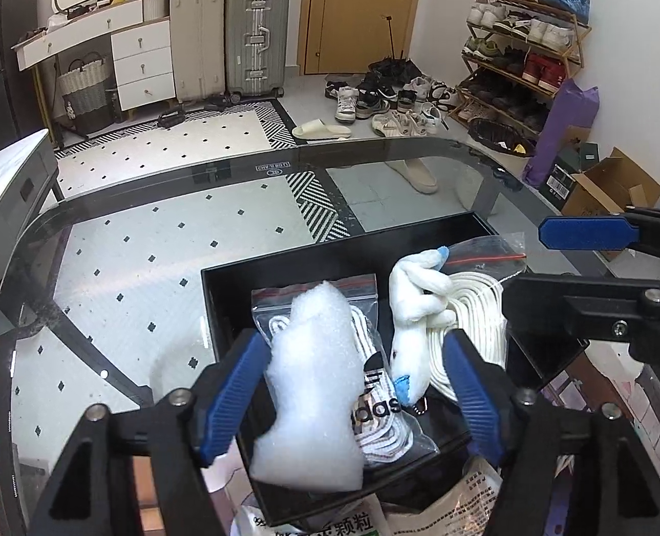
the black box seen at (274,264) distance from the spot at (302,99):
1754 millimetres.
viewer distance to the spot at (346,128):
1318 millimetres.
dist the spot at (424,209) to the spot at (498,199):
566 millimetres.
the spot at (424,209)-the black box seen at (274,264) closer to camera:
The black box seen at (274,264).
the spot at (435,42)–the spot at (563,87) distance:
1254 millimetres.
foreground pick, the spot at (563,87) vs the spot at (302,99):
The spot at (563,87).
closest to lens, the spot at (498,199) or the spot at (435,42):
The spot at (498,199).
